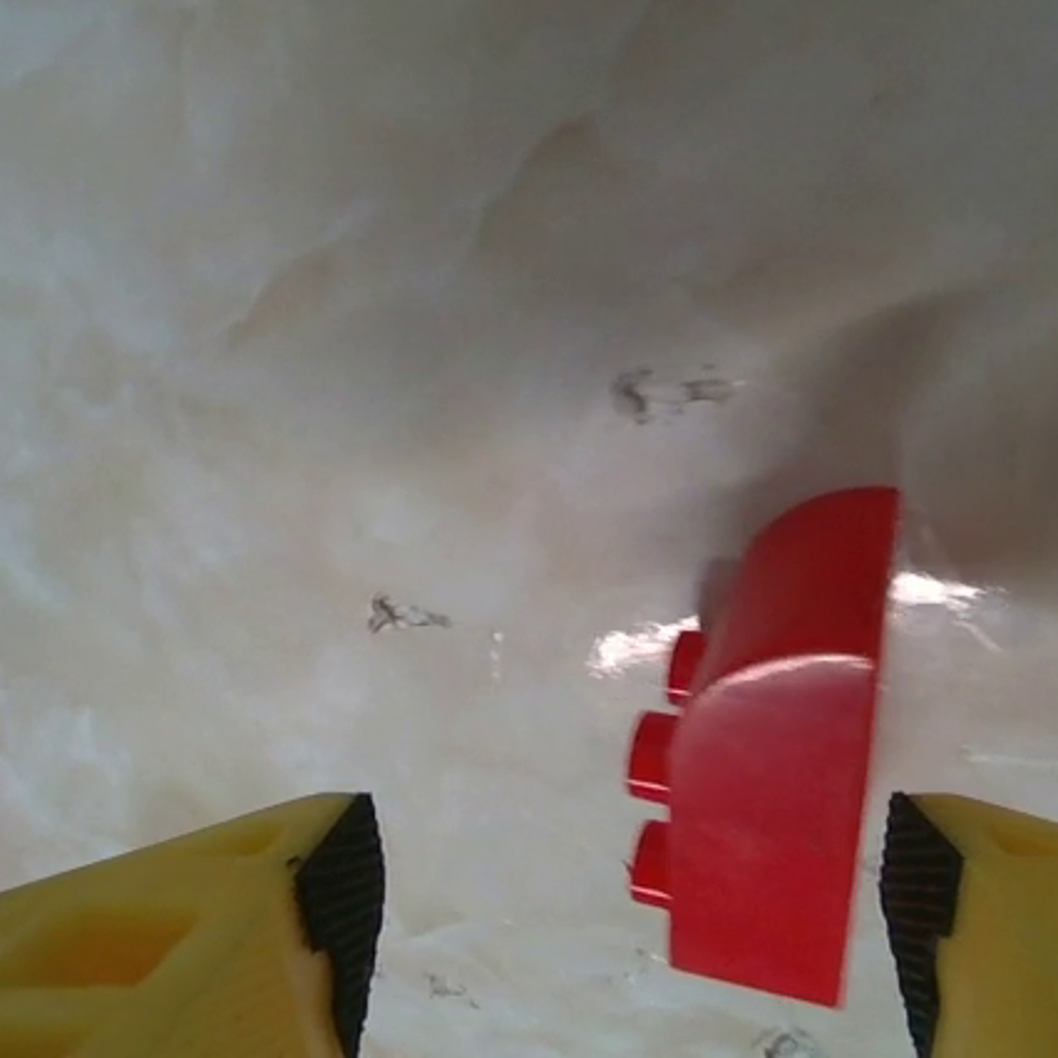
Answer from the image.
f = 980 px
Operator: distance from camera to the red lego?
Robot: 3.6 inches
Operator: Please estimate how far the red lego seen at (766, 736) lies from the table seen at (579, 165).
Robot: 2.4 inches
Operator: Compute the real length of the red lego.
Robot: 2.0 inches
